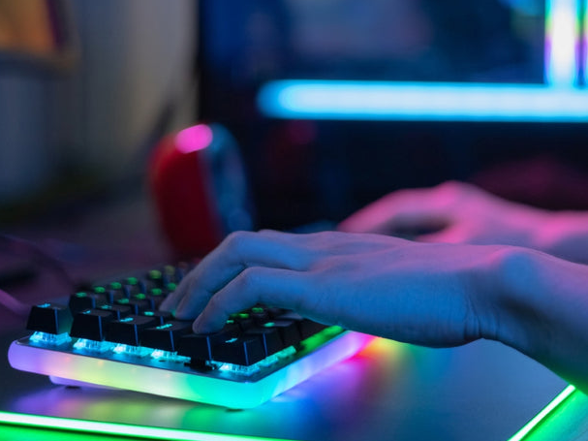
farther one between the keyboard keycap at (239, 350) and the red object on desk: the red object on desk
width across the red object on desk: 3 inches
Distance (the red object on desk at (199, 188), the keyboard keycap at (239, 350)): 15 inches
